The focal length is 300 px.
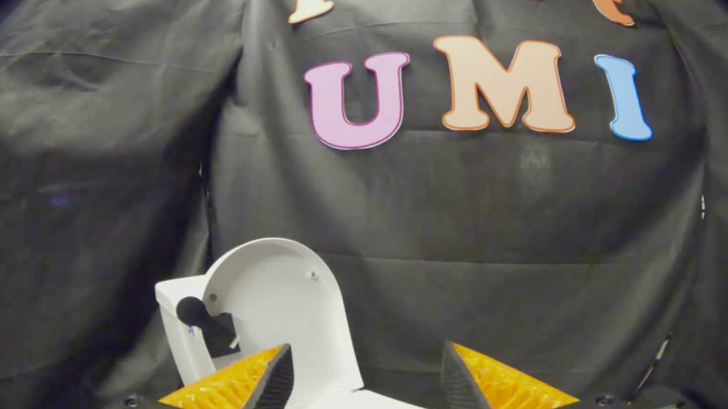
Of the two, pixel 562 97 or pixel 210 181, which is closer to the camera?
pixel 562 97

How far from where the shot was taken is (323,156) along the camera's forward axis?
0.822m

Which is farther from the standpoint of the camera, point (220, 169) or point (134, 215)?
point (220, 169)

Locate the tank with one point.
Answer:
(177, 323)

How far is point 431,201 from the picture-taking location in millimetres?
734

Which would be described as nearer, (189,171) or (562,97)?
(562,97)

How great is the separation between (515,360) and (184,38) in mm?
1435

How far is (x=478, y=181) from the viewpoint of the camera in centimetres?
69.9

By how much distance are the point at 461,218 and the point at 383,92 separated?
1.399 ft

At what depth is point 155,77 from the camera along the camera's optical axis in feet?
2.010

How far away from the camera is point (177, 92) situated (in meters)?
0.692

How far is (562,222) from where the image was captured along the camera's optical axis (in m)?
0.643

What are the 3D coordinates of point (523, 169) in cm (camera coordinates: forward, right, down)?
(66.6, 38.5, -10.5)

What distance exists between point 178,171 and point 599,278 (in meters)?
1.206

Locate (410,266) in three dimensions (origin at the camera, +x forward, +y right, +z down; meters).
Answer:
(0.739, 0.116, 0.176)

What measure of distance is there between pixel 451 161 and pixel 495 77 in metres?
0.279

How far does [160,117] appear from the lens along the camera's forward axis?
25.71 inches

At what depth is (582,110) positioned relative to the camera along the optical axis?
0.606m
